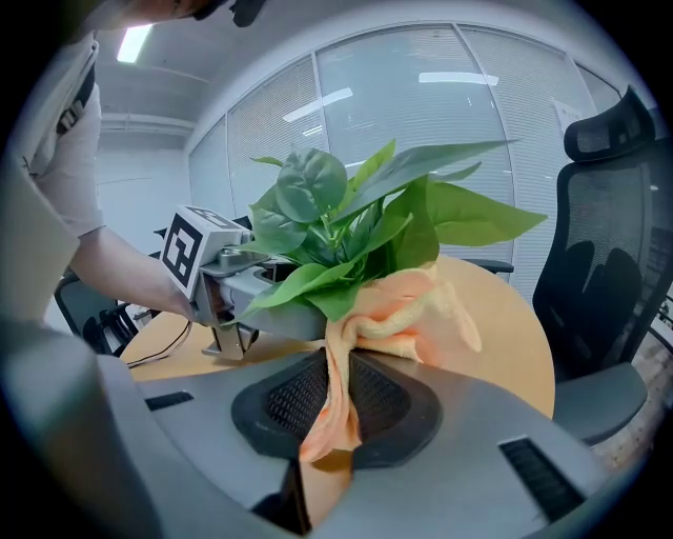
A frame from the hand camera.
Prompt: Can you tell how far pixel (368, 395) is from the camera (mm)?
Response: 76 mm

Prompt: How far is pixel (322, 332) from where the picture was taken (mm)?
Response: 109 mm

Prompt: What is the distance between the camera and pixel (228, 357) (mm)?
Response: 154 mm

